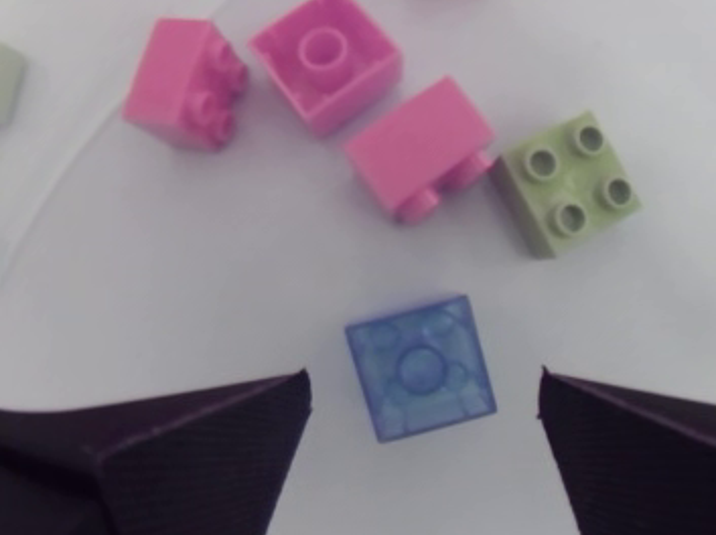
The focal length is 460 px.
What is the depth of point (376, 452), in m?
0.13
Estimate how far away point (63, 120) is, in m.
0.13
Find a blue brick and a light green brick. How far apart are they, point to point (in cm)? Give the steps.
Blue brick: pixel (416, 351), depth: about 11.3 cm
Light green brick: pixel (560, 179), depth: about 11.7 cm
Gap across the image: about 5.9 cm
Depth gap = 11.7 - 11.3 = 0.4 cm
Distance = sqrt(gap across the image^2 + depth gap^2) = sqrt(5.9^2 + 0.4^2) = 5.9 cm
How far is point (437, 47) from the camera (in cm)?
13.5
